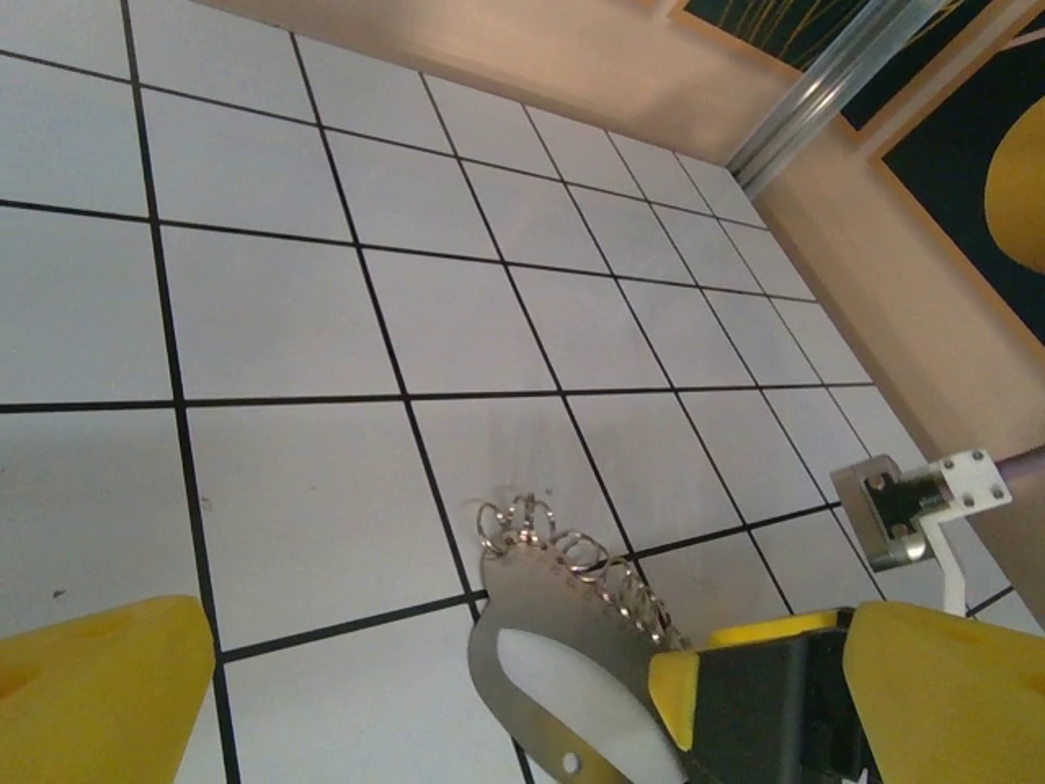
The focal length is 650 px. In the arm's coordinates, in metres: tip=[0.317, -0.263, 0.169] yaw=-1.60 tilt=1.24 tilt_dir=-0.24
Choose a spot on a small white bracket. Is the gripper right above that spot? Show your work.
Small white bracket: at (973, 481)
Where the gripper would land: below the image
Gap right in the image ≈ 0.181 m
Gap up in the image ≈ 0.088 m
Image right, in the arm's axes = (cos(yaw), sin(yaw)) = (cos(-1.60), sin(-1.60)) = (-0.029, -1.000)
Image up, in the arm's axes = (-sin(yaw), cos(yaw)) = (1.000, -0.029)
Move = gap right × image right + gap up × image up = 0.181 × (-0.029, -1.000) + 0.088 × (1.000, -0.029) = (0.083, -0.184) m
New position = tip + move = (0.317, -0.263) + (0.083, -0.184) = (0.400, -0.447) m
Distance to move = √(0.083² + (-0.184)²) = 0.202 m
Lined up (within 0.02 m)? 0.202 ≥ 0.02, so no
